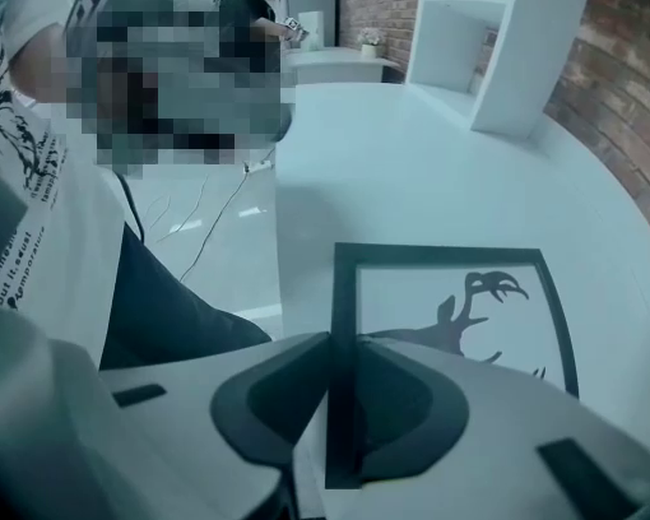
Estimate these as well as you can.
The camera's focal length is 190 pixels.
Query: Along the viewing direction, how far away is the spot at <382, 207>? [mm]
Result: Roughly 178 mm
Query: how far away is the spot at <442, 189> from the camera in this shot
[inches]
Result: Roughly 7.3 in
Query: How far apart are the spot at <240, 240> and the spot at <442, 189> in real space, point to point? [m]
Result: Roughly 1.173 m
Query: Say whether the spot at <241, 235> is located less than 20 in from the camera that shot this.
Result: No
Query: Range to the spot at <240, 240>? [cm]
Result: Roughly 115.3 cm
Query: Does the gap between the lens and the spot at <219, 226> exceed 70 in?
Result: No
